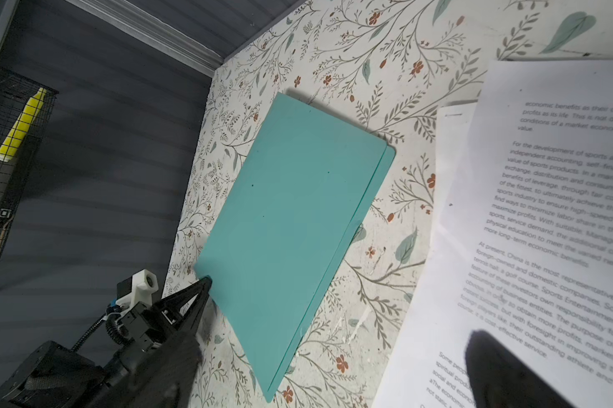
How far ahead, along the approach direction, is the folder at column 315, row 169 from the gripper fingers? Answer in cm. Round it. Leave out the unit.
26
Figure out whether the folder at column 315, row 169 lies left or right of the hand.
left
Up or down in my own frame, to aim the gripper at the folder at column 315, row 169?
down
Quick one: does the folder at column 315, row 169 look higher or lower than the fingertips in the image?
higher
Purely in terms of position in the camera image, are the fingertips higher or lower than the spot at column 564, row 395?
higher
